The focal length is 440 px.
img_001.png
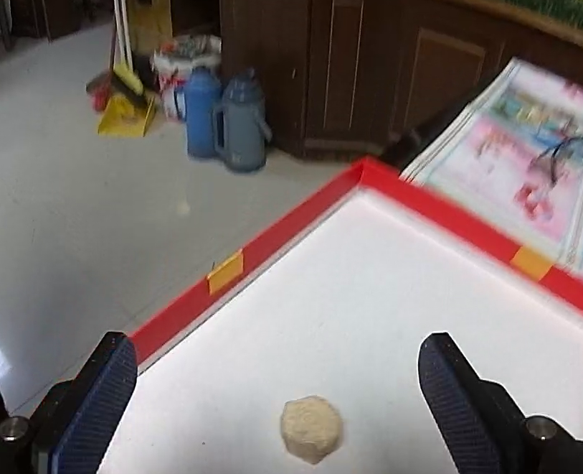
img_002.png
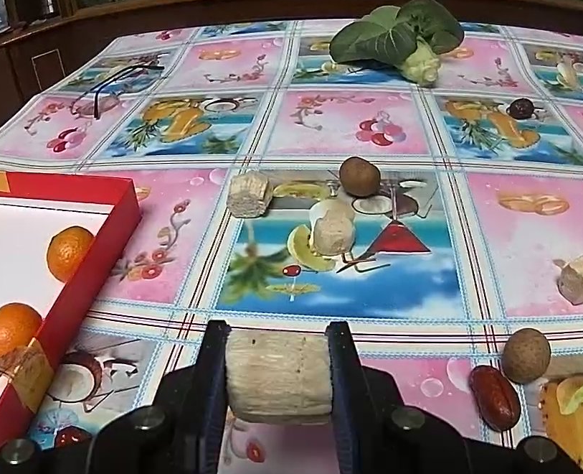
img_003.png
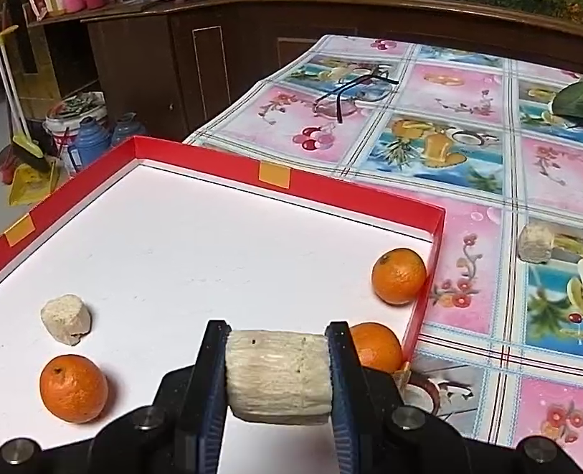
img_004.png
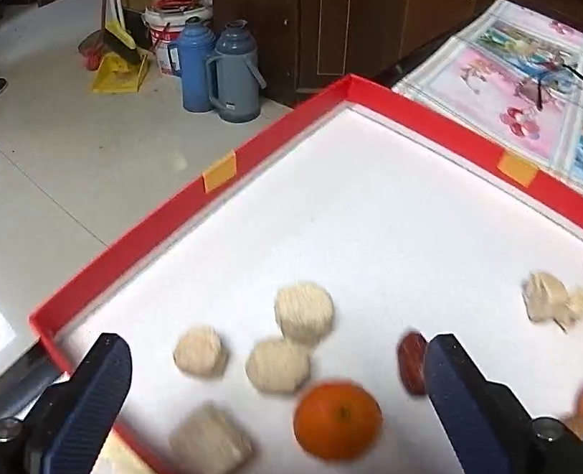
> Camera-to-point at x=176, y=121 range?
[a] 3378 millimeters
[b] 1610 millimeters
b
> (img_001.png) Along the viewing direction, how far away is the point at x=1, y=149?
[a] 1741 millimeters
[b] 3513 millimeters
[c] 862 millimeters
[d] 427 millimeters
a
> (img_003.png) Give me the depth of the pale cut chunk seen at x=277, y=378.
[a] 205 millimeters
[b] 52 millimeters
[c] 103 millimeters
c
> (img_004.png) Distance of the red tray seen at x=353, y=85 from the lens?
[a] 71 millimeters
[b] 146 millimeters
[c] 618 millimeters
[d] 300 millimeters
d
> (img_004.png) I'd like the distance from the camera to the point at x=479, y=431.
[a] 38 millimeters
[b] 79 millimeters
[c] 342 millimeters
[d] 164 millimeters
b
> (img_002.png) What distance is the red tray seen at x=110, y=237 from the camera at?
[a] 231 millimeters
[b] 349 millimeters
a
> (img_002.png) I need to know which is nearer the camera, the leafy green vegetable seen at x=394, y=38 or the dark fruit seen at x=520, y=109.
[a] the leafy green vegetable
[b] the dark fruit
b
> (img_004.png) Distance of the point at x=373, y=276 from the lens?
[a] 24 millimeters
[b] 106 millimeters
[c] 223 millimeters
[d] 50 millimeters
c
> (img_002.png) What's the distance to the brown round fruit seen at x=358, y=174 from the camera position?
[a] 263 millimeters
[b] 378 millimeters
a
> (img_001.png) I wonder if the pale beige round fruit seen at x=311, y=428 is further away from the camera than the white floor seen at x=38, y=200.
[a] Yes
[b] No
b
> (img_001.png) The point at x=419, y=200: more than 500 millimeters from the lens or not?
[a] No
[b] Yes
a
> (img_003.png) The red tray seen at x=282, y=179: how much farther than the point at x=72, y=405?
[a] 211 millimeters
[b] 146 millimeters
b
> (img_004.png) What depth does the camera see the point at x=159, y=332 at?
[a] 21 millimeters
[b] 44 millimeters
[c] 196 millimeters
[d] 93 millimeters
c
